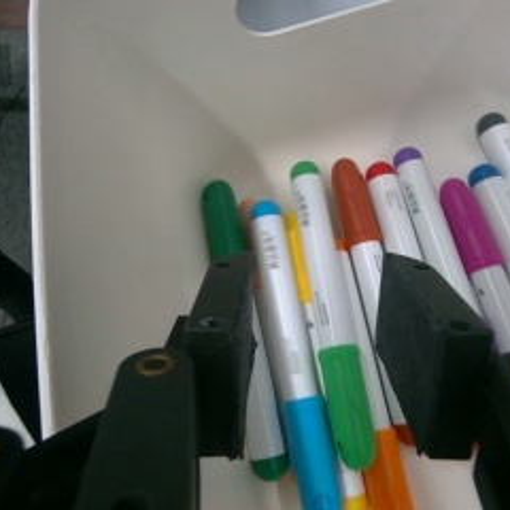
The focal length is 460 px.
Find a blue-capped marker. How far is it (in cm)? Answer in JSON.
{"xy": [307, 430], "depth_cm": 18.5}
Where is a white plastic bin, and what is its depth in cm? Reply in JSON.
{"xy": [183, 100], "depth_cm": 17.7}
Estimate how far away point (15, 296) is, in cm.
46.8
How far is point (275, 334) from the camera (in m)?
0.20
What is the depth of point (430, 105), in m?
0.22
